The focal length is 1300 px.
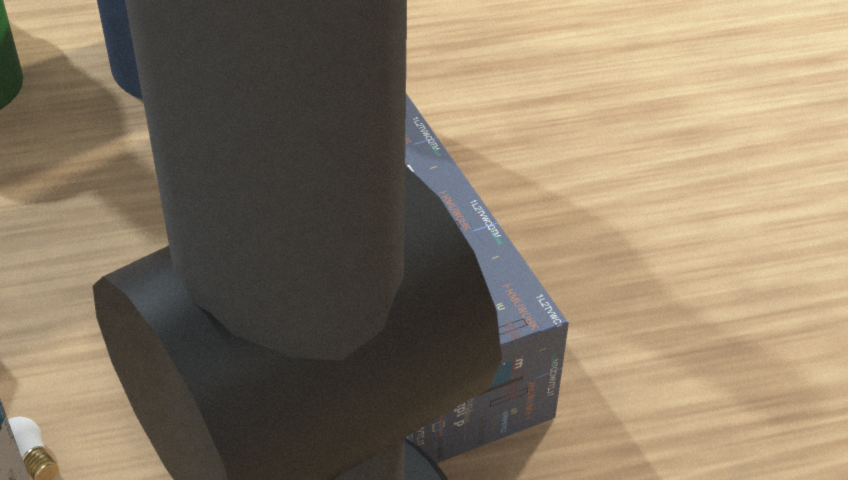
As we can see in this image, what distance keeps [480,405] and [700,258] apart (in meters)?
0.17

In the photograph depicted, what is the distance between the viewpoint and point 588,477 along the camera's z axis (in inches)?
22.61

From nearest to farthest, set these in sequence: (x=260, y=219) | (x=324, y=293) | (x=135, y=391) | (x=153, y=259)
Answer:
(x=260, y=219)
(x=324, y=293)
(x=153, y=259)
(x=135, y=391)

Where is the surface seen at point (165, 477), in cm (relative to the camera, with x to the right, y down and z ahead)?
(-11.3, 10.4, 57.2)

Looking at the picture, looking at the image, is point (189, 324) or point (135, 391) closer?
point (189, 324)

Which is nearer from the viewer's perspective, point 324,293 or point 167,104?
point 167,104

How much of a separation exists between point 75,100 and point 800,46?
43.3cm

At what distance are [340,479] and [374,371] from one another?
0.06 meters

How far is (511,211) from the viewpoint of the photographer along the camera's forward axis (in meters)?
0.69

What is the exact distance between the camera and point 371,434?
40.2cm

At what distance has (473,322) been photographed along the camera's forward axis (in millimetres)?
407

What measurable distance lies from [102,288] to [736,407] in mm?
320

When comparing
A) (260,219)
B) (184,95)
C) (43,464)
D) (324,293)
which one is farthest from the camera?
(43,464)

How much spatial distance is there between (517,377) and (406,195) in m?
0.17

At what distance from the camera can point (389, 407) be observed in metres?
0.40

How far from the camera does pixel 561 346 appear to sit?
0.56m

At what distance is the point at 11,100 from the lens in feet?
2.45

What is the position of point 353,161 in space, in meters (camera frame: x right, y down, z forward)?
(-0.018, -0.020, 0.333)

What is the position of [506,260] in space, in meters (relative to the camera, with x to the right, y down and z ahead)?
(0.036, 0.009, 0.571)

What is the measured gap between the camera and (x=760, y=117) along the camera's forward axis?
746mm

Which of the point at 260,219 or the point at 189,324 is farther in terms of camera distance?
the point at 189,324

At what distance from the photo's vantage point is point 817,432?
1.944 feet

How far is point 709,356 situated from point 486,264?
0.13 m
